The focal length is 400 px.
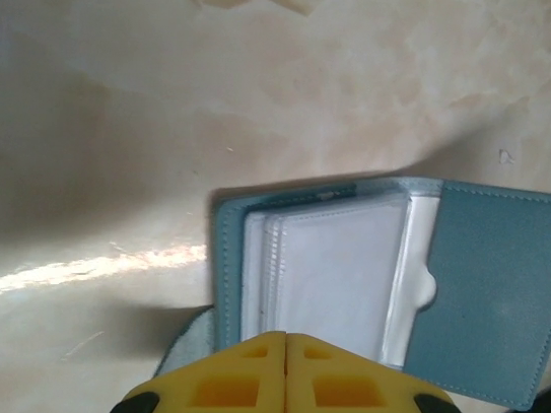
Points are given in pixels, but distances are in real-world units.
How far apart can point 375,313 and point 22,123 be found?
14.6 centimetres

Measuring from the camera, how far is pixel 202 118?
11.9 centimetres

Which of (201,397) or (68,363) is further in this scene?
(68,363)

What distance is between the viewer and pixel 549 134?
0.213 metres

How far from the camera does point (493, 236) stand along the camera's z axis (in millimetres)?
163

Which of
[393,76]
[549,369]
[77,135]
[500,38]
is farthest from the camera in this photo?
[549,369]

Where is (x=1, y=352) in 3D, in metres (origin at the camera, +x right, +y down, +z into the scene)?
(-0.078, 0.042, 0.114)

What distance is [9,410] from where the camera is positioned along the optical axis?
121mm

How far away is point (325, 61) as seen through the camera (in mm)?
132

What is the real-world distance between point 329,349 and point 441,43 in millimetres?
130

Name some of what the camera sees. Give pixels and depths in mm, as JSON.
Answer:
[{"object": "card holder", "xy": [402, 284], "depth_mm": 179}, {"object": "open wallet", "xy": [503, 294], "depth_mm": 168}]

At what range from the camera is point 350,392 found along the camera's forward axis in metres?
0.073

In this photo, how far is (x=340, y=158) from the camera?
14.9 cm

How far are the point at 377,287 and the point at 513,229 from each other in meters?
0.060

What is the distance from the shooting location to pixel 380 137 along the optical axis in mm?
155

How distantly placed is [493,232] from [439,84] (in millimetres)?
65

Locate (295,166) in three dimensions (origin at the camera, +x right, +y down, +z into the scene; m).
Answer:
(0.007, -0.014, 0.141)

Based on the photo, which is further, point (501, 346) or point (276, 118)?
point (501, 346)
